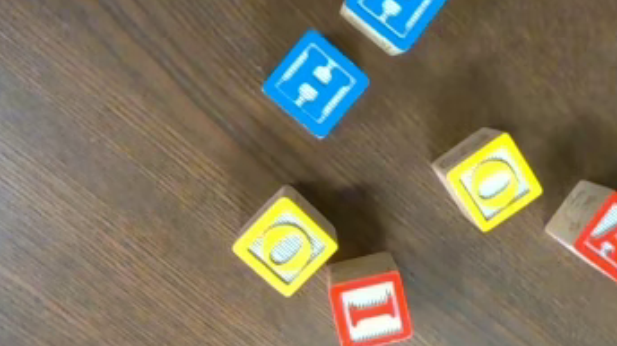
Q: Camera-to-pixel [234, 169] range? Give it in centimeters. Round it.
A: 26 cm
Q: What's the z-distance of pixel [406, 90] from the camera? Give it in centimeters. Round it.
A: 25 cm
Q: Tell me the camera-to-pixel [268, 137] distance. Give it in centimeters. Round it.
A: 26 cm
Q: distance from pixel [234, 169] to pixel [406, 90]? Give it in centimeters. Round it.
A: 8 cm
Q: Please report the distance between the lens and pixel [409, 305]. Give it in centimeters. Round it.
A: 27 cm
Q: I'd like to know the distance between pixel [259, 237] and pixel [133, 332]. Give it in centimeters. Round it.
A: 8 cm
